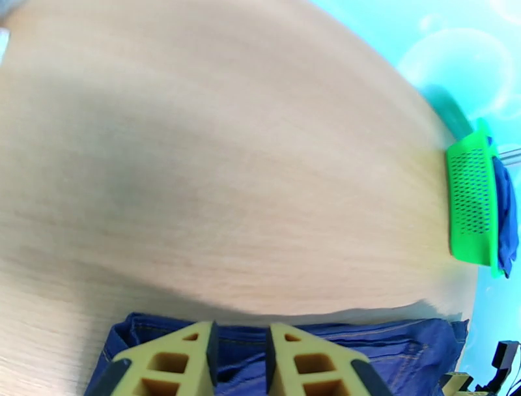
**In a selfie-style mirrored version of this photo, is the navy cloth at (x=411, y=352) on the left side?
Options: yes | no**
yes

**Suppose the left side of the image were blacked out. Would the part of the basket at (x=473, y=193) be hidden?
Options: no | yes**
no

**Would it be wrong to say the part of the navy cloth at (x=411, y=352) is in the left half of the picture?
Options: no | yes**
yes

